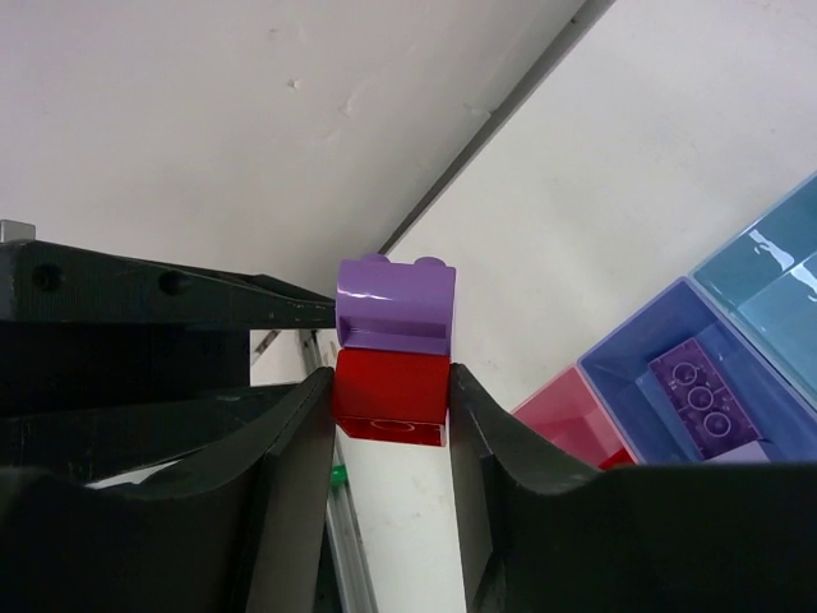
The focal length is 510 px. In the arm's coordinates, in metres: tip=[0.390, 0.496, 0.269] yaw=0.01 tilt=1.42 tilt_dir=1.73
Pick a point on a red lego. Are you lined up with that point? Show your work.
Red lego: pixel (389, 395)
Going straight down, the gripper lands at: (393, 375)
Gap right in the image ≈ 0.006 m
Gap up in the image ≈ -0.010 m
Image right, in the arm's axes = (cos(yaw), sin(yaw)) = (cos(0.01), sin(0.01)) = (1.000, 0.010)
Image up, in the arm's axes = (-sin(yaw), cos(yaw)) = (-0.010, 1.000)
Move = gap right · image right + gap up · image up = 0.006 · (1.000, 0.010) + (-0.010) · (-0.010, 1.000) = (0.006, -0.010) m
Goal = tip + move = (0.390, 0.496) + (0.006, -0.010) = (0.396, 0.486) m
Length of the move = √(0.006² + (-0.010)²) = 0.012 m
Lined up (within 0.02 m)? 0.012 < 0.02, so yes
